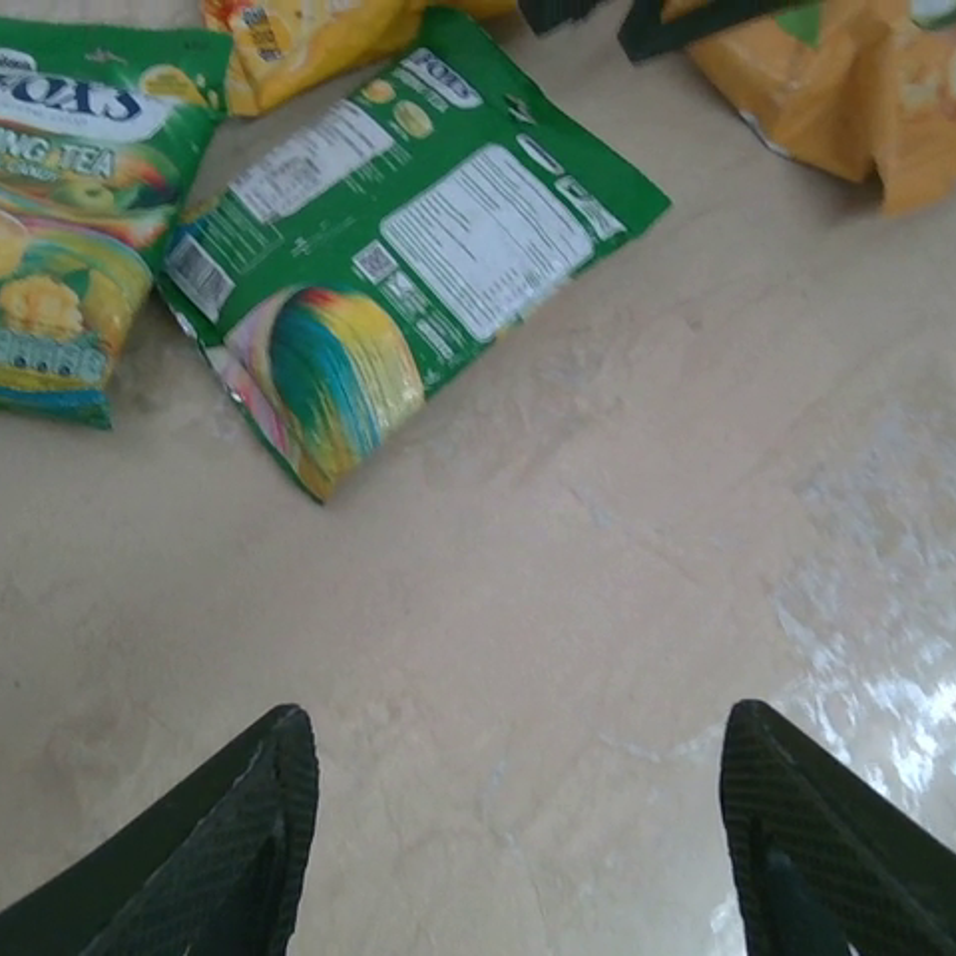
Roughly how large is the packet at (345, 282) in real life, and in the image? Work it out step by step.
Physical size ≈ 16.5 cm
Edges: (225, 387), (552, 105)
Size in the image = √((552 - 225)² + (387 - 105)²) = 432 px
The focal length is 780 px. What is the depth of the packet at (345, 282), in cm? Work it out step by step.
Distance = focal length · physical size / size in the image = 780 · 16.5 / 432 = 29.8 cm
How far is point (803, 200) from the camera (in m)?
0.33
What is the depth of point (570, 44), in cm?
34.7
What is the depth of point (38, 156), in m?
0.29
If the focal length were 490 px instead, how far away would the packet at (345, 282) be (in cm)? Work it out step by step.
Distance = focal length · physical size / size in the image = 490 · 16.5 / 432 = 18.7 cm
